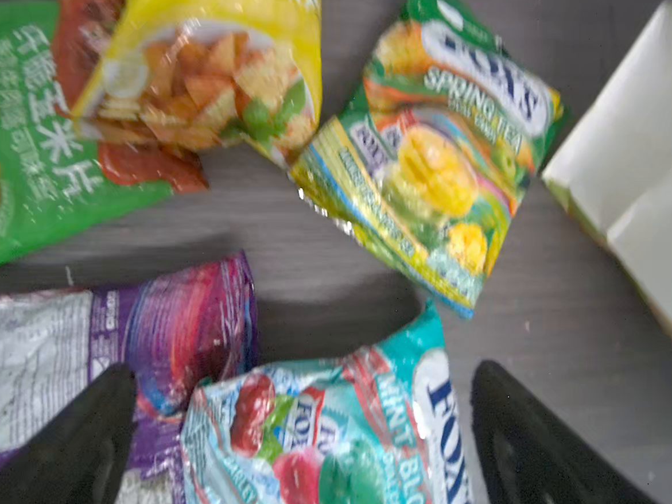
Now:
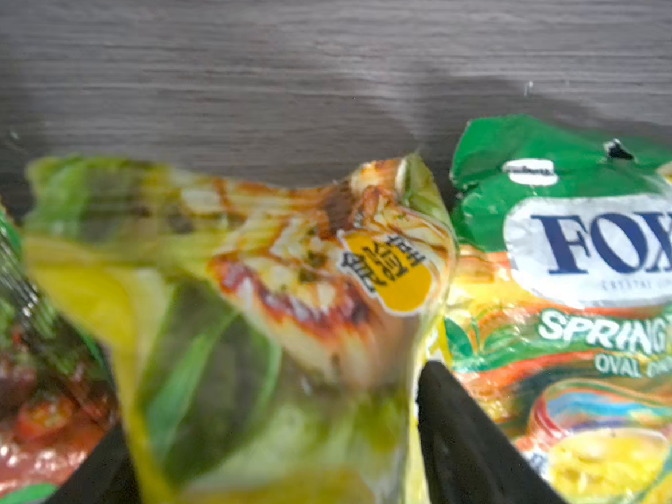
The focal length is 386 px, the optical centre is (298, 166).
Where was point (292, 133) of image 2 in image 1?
hidden
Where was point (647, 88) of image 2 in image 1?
[518, 27]
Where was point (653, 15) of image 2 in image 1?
out of view
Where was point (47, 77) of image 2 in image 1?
out of view
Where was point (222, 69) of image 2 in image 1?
out of view
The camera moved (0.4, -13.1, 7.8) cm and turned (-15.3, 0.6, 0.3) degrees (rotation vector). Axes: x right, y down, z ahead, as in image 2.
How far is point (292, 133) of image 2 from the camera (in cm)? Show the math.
In image 1: hidden, so can't triangulate
Depth by eye ≈ 13.7 cm
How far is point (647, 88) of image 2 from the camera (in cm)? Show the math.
In image 1: (518, 27)
Lens distortion: small, but non-square pixels can throw off triangulation
Depth by eye ≈ 16.2 cm
